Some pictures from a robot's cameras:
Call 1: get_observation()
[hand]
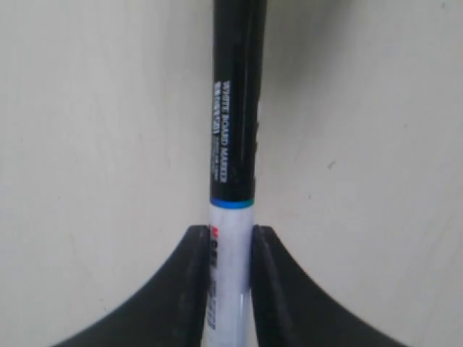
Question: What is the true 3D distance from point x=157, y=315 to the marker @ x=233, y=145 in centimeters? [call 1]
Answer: 4.7 cm

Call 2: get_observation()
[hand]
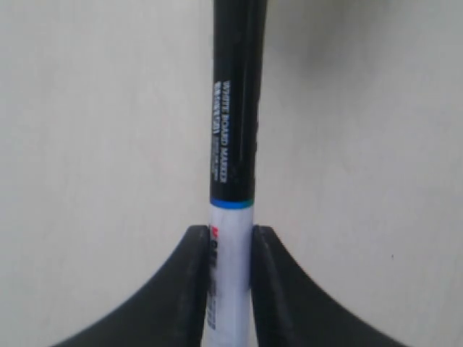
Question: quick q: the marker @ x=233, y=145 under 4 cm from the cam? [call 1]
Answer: no

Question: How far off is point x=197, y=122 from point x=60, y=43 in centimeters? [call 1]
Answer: 6.9 cm

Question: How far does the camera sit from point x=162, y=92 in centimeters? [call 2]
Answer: 17.6 cm

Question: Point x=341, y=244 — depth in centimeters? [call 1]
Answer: 15.6 cm

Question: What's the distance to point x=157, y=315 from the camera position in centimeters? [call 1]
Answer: 6.7 cm

